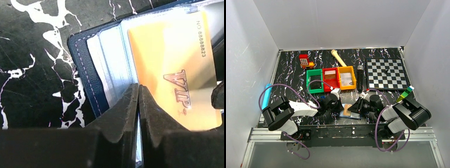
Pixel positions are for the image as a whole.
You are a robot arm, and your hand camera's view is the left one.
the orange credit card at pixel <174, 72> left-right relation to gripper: right
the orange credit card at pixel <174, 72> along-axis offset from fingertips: 12 millimeters
